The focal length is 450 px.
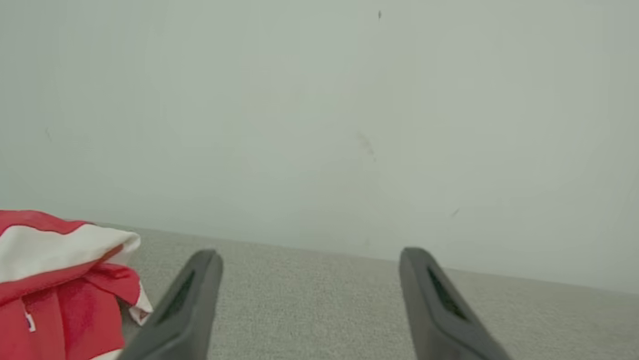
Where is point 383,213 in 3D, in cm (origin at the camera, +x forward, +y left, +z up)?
(65.2, -9.2, -4.9)

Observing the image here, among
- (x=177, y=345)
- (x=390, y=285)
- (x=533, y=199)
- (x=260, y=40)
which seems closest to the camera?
(x=177, y=345)

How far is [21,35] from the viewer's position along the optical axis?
51.9 centimetres

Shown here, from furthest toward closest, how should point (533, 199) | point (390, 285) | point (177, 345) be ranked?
point (533, 199) → point (390, 285) → point (177, 345)

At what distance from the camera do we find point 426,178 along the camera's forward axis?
64.0 centimetres

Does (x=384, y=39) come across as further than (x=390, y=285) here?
Yes

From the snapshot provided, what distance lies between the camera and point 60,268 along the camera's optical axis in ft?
0.757

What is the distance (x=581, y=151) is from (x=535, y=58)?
157 millimetres

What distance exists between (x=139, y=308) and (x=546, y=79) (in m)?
0.568

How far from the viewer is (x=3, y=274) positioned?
0.663 feet

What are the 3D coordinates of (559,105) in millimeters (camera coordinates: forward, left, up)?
(620, -323, 99)

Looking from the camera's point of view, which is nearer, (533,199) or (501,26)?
(501,26)

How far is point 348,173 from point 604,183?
381mm

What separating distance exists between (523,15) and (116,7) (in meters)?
0.494

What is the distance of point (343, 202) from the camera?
63.8cm

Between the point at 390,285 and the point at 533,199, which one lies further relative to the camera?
the point at 533,199

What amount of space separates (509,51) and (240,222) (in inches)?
16.63

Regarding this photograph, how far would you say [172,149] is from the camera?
586mm

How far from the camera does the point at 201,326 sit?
0.283ft

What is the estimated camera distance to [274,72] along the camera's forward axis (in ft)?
1.855

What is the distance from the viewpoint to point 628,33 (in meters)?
0.592

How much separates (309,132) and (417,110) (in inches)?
5.67

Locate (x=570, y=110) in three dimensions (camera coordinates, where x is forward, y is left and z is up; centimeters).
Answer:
(62.4, -34.0, 9.4)
